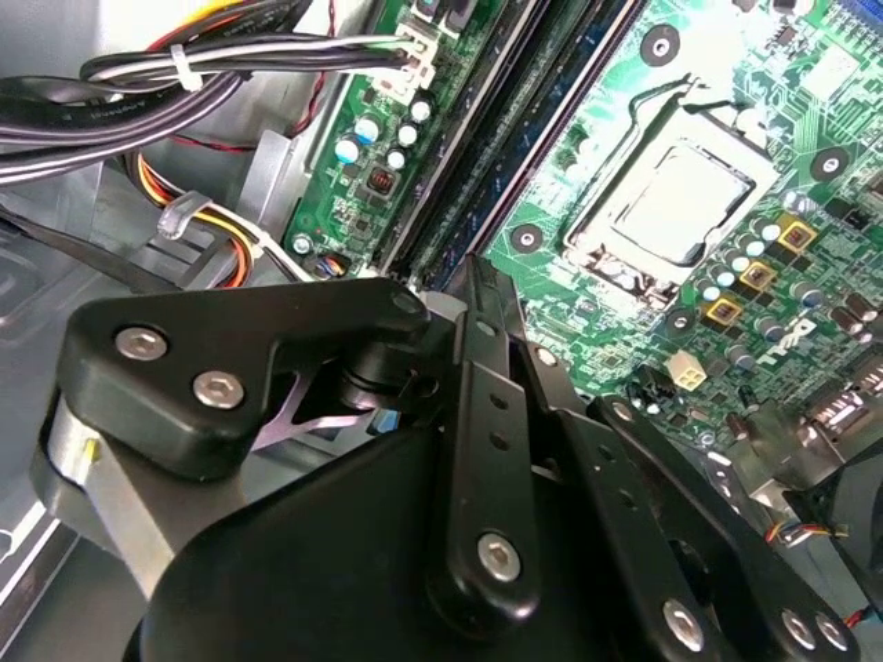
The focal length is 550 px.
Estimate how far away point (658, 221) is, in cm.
19.6
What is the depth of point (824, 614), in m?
0.083
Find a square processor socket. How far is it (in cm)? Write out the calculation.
Pixel: (691, 178)
Endpoints: (616, 284), (723, 124)
Apparent size = √((723 − 616)² + (284 − 124)²) = 192 px
Physical size ≈ 6.6 cm
Depth = focal length × physical size / apparent size = 550 × 6.6 / 192 = 18.9 cm
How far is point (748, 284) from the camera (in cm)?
21.3
